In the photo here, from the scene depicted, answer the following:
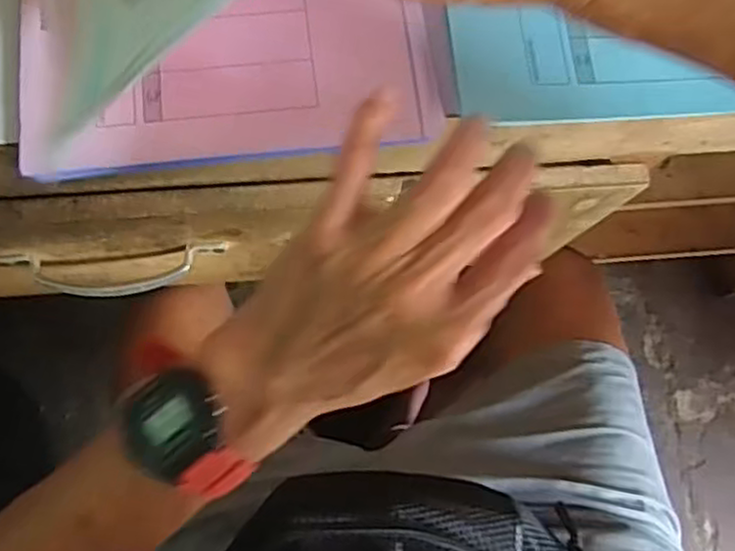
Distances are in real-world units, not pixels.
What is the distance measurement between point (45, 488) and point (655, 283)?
1.14 m

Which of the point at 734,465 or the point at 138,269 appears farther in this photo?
the point at 734,465

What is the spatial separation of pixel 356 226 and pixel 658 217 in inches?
28.74

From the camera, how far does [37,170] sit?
0.36 meters

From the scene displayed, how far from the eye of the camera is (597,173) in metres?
0.50

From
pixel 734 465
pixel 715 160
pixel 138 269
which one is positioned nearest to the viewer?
pixel 138 269

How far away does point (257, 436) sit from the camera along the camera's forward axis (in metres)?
0.31

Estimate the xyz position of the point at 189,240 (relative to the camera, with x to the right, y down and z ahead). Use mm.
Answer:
(-137, -28, 534)

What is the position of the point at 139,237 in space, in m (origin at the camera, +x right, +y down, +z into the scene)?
(-0.169, -0.029, 0.513)

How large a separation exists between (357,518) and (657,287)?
972mm

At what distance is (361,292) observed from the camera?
11.13 inches

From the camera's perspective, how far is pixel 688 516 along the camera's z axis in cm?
120.5

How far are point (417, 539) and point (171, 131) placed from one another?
0.27m

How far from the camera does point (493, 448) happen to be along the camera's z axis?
23.14 inches

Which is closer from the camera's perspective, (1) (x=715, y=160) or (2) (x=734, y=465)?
(1) (x=715, y=160)

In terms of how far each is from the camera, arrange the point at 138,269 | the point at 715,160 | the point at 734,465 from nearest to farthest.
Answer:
the point at 138,269 < the point at 715,160 < the point at 734,465

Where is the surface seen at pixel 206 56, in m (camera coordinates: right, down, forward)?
(-0.090, -0.123, 0.384)

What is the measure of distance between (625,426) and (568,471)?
7.2 centimetres

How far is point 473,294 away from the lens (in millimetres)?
290

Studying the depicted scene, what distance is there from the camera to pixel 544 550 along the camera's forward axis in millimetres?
477

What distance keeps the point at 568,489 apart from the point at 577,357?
0.13m

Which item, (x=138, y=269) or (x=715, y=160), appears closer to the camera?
(x=138, y=269)

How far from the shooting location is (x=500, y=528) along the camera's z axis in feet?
1.53
